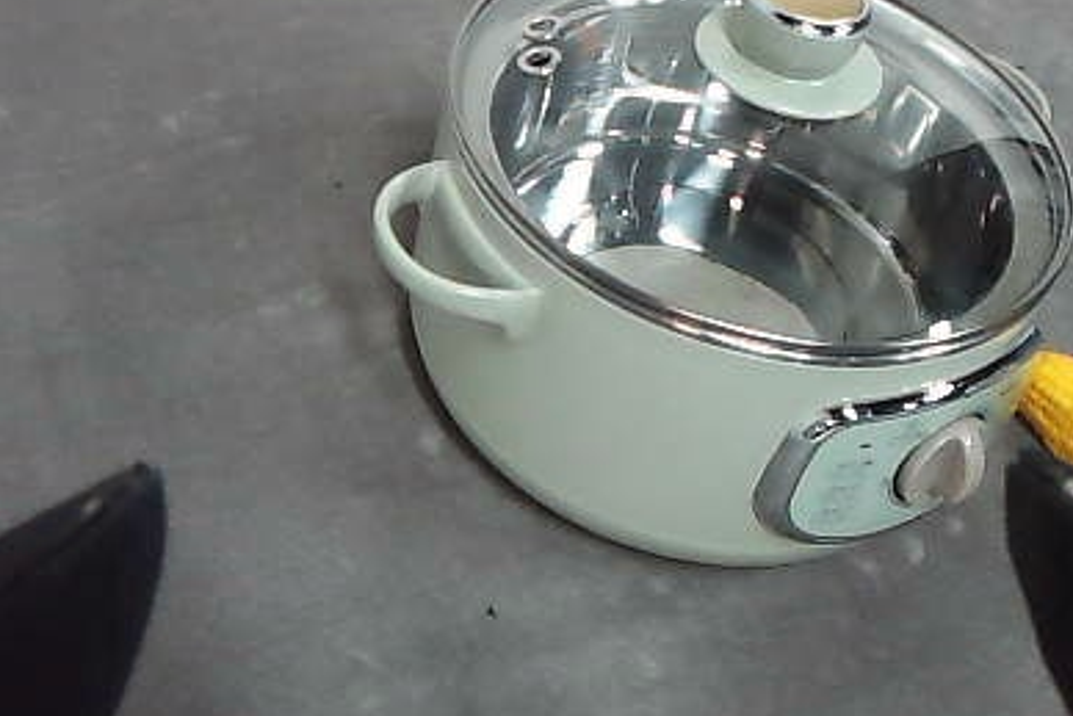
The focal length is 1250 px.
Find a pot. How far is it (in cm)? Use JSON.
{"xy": [748, 222], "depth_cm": 58.6}
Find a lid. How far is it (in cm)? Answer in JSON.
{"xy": [894, 208], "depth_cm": 55.5}
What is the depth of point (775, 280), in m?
0.589
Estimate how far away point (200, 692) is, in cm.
41.7
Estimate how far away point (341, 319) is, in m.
0.545
